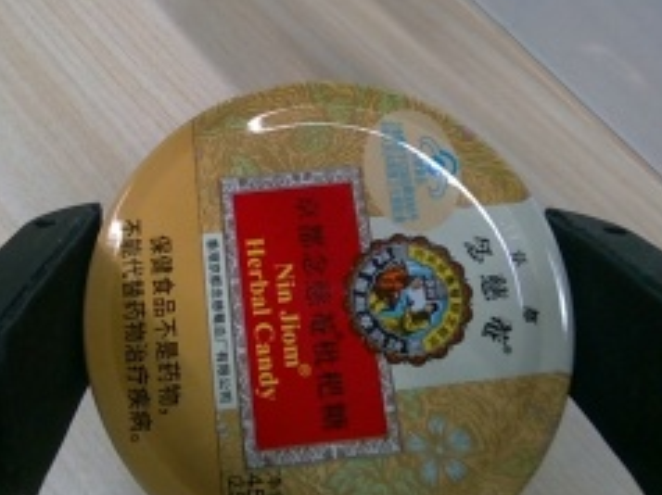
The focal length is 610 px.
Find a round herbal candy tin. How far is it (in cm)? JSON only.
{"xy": [329, 351], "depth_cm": 7.7}
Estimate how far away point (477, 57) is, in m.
0.152
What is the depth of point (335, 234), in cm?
8.0
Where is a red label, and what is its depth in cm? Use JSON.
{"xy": [318, 404], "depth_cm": 7.6}
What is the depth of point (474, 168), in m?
0.082
